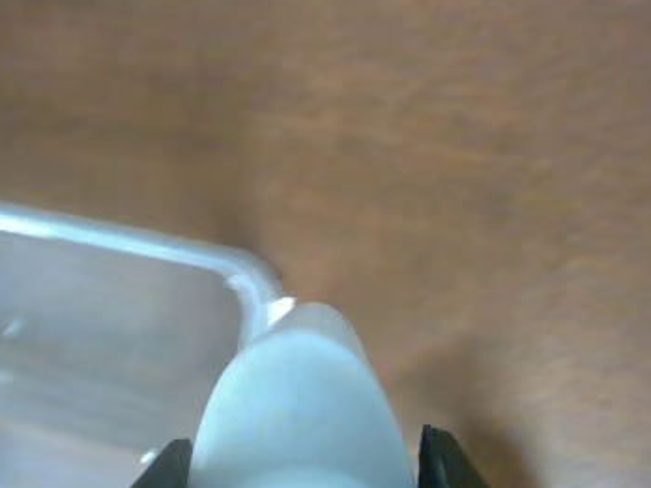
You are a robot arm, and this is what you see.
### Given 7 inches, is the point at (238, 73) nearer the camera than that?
No.

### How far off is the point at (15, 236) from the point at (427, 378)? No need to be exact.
10 inches.

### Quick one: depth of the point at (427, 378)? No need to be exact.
12 inches.

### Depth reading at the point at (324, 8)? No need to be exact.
13 inches.

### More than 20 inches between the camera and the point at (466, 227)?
No.

